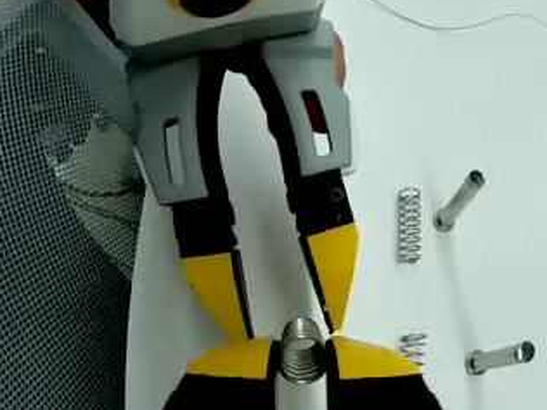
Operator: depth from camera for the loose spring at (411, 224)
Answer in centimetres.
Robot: Around 23.7 centimetres
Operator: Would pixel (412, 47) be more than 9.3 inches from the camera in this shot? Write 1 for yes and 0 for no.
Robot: 1
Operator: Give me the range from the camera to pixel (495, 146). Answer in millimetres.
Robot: Around 271 millimetres
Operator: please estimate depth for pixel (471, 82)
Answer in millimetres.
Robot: Around 310 millimetres
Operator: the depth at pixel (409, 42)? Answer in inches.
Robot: Around 13.4 inches
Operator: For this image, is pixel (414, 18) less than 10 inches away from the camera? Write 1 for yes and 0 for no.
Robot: 0
